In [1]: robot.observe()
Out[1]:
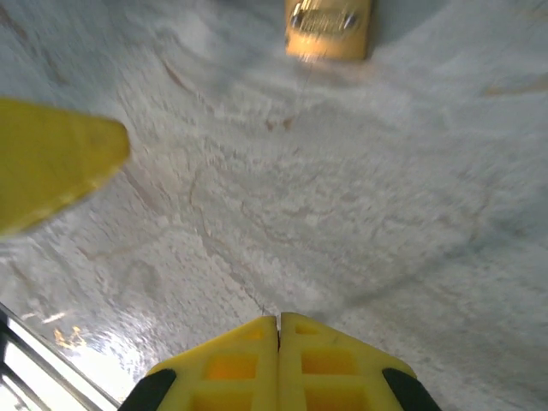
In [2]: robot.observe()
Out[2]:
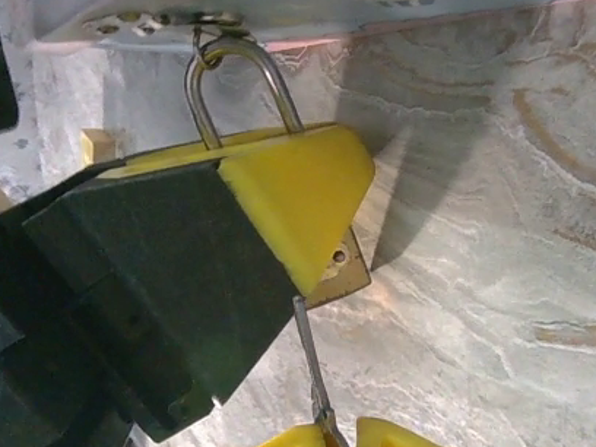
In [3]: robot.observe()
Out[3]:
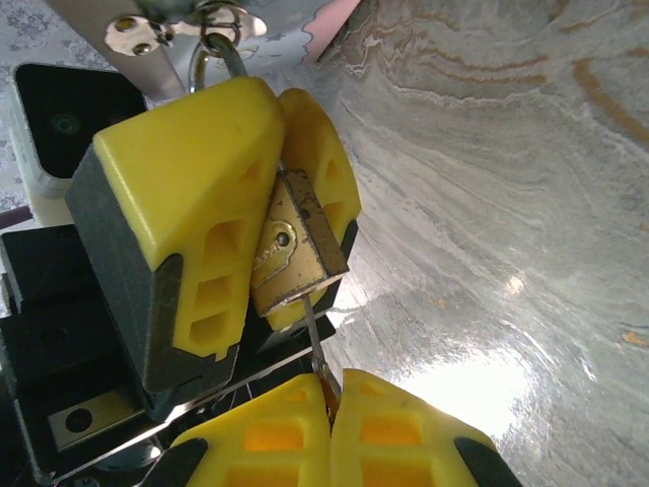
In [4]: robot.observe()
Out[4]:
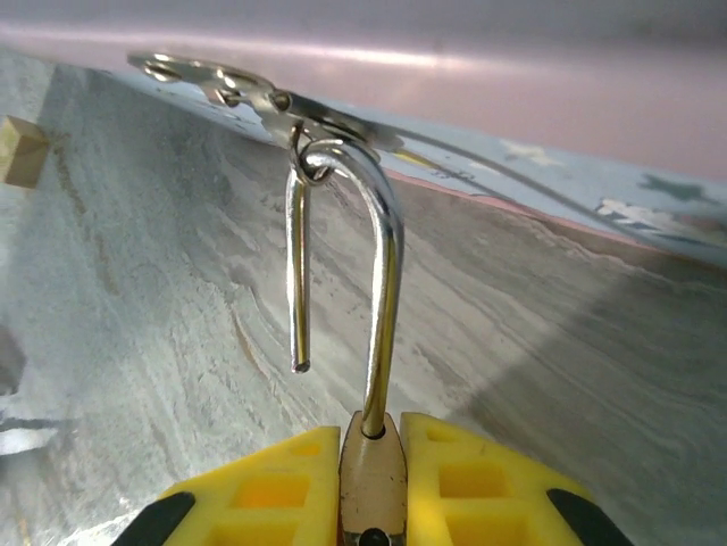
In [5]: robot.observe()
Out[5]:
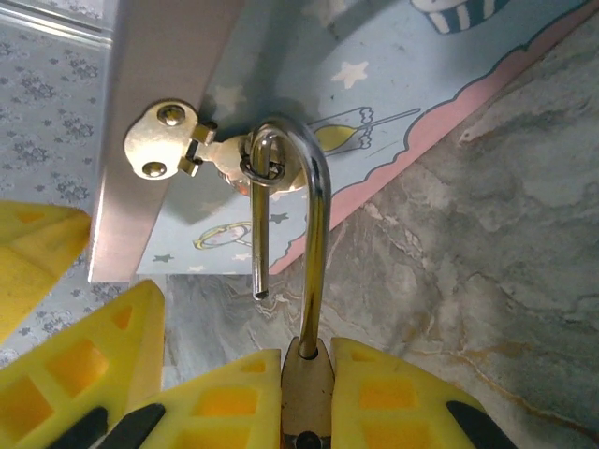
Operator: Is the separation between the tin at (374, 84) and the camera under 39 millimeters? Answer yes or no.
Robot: No.
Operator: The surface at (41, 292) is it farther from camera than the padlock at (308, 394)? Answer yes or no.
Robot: Yes.
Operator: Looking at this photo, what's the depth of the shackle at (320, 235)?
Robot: 66 millimeters.
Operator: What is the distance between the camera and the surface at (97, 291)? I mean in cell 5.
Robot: 628 millimeters.
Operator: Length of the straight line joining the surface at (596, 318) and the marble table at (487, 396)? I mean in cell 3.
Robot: 59 millimeters.
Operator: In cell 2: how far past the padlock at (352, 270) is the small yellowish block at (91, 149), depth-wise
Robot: 219 millimeters.
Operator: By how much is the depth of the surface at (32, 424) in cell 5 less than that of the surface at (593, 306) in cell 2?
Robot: 28 millimeters.
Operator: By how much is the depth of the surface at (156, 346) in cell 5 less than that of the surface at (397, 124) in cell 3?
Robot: 29 millimeters.
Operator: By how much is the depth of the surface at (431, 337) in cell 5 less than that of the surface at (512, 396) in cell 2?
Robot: 32 millimeters.
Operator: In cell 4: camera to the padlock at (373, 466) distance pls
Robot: 74 millimeters.
